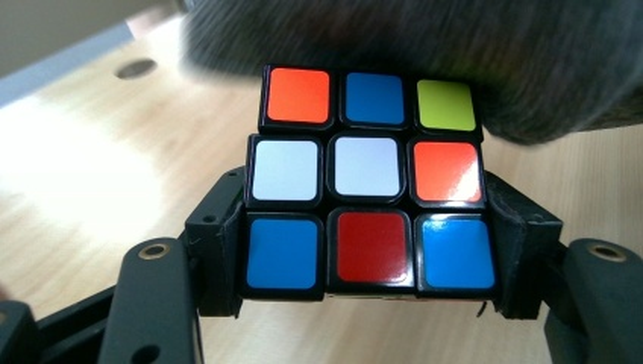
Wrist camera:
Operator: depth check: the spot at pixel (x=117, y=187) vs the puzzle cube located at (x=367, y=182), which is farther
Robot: the spot at pixel (x=117, y=187)
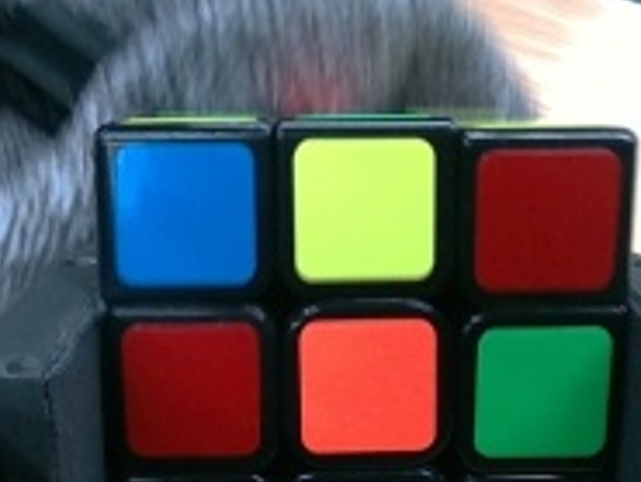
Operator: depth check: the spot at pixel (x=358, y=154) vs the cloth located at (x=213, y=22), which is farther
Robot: the cloth located at (x=213, y=22)
